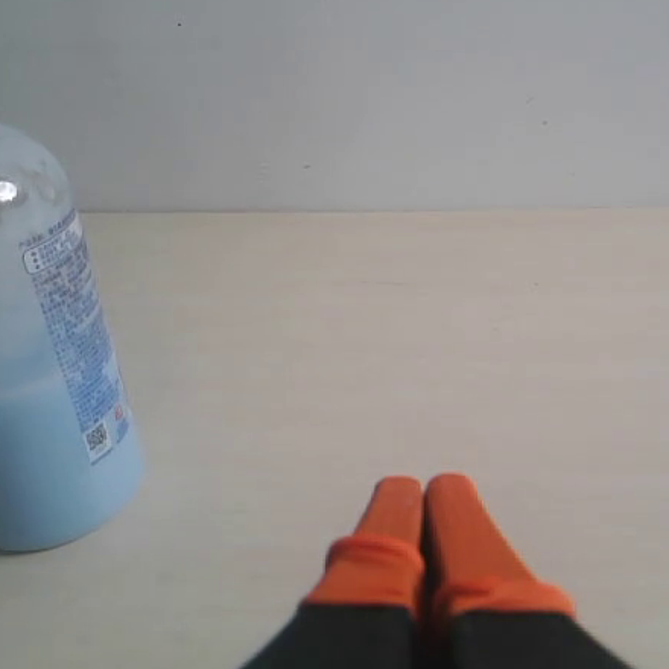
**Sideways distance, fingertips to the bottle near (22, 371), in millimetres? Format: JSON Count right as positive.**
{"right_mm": -162}

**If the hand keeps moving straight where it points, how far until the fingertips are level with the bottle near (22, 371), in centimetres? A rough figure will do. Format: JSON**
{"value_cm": 19}

